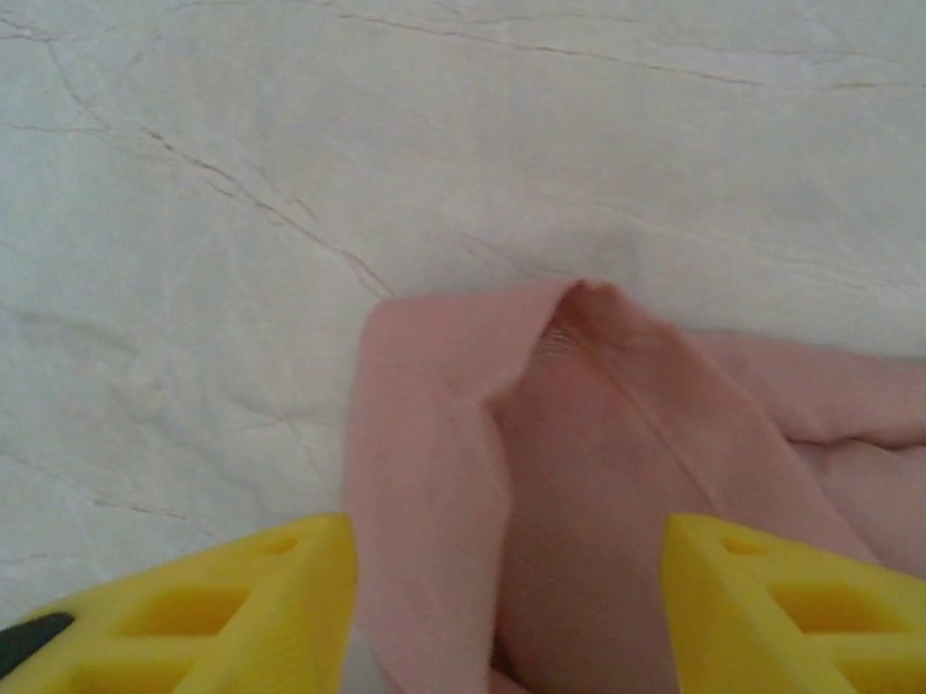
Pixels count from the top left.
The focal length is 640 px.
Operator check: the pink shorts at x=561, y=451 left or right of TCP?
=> Right.
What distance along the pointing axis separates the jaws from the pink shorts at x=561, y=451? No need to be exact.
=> ~5 cm.
